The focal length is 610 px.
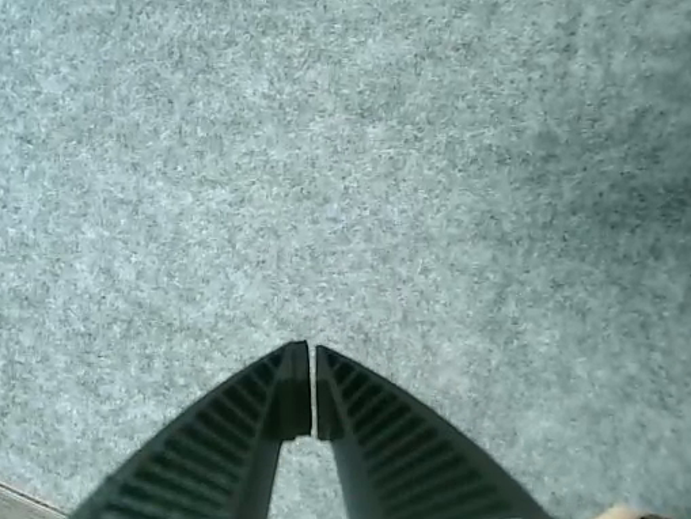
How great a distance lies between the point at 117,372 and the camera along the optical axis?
0.879ft

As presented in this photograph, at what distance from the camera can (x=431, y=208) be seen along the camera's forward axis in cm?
22.0

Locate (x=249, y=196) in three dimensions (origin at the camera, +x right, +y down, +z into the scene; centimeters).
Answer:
(-3.8, -2.5, 24.1)

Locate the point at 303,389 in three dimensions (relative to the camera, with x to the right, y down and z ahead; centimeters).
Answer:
(-0.9, 2.6, 12.4)

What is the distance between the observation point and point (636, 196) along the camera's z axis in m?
0.200

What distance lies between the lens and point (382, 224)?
0.226 m

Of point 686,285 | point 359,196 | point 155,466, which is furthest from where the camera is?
point 359,196

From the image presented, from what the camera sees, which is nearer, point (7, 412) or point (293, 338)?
point (293, 338)

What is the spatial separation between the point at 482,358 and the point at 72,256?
7.07 inches

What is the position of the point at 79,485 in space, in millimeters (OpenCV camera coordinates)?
(-120, 102, 279)

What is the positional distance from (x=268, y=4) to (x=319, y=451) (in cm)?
17.3

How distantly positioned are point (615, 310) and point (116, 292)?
0.198 meters

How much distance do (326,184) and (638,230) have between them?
109mm

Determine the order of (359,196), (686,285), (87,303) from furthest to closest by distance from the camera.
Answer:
1. (87,303)
2. (359,196)
3. (686,285)

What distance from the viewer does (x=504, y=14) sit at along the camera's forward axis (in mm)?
207

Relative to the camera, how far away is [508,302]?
0.215 meters

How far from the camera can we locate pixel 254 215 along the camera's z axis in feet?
0.791

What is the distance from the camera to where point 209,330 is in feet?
0.828

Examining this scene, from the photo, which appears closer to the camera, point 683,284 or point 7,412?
point 683,284

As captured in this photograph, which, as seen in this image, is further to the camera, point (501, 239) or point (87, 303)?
point (87, 303)

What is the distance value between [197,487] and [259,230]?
0.157m

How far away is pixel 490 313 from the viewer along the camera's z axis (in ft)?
0.713

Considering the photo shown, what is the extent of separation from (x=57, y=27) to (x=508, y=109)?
0.624 feet
